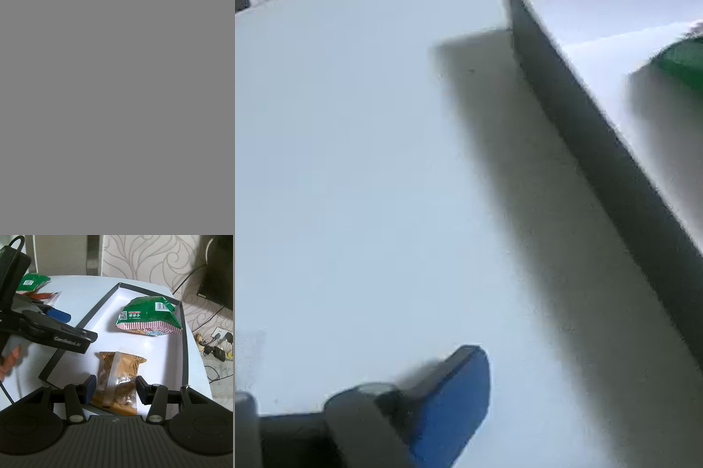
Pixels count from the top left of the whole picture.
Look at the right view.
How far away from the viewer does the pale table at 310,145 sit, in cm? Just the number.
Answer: 25.5
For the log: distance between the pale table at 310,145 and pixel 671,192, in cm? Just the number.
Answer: 13.9
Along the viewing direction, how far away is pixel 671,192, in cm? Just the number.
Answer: 19.8
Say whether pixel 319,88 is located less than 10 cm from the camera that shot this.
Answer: No.
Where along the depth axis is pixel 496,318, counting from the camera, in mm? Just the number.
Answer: 182
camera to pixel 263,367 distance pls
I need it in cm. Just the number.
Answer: 18.4
